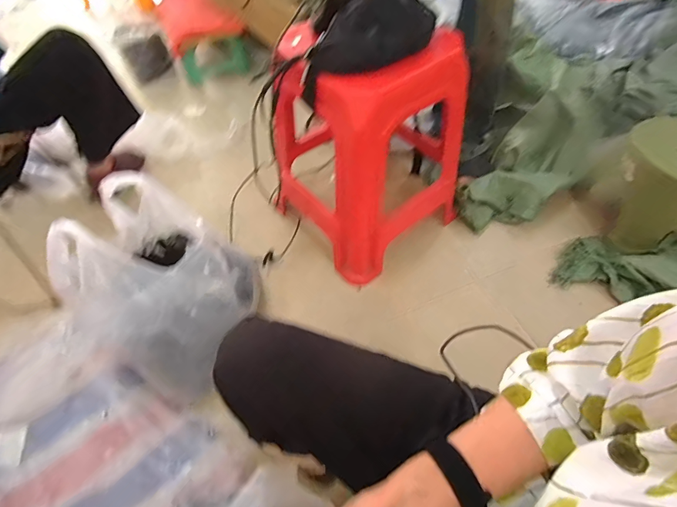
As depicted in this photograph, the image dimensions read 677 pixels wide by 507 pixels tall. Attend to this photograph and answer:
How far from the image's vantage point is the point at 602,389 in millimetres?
291

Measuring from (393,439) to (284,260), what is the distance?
2.221 ft

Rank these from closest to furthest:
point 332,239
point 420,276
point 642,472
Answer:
point 642,472 → point 332,239 → point 420,276

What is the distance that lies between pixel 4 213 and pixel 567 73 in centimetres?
182.1

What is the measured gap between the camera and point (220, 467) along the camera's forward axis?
0.74 meters

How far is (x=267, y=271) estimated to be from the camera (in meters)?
1.01

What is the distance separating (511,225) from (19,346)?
4.112ft

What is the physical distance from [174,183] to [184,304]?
2.741 feet

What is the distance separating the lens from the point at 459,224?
1062mm

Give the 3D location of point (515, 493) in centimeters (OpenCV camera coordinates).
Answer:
(14.1, 19.2, 30.8)

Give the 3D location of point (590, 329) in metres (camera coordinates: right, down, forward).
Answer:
(0.197, 0.059, 0.300)

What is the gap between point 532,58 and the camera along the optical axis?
4.051 feet

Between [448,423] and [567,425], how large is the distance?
0.13 metres

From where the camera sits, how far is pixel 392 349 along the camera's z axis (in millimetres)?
935

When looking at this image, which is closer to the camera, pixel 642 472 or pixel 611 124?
pixel 642 472

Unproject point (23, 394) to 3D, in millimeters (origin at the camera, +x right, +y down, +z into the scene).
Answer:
(-689, 310, 844)

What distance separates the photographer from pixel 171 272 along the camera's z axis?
632 mm

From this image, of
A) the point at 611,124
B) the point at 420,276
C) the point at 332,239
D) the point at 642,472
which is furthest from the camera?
the point at 611,124

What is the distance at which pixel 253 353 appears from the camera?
41.4 cm

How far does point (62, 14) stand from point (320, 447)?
2.66 m

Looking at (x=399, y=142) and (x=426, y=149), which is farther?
(x=399, y=142)

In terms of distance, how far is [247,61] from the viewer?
5.200ft

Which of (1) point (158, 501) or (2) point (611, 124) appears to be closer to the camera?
(1) point (158, 501)
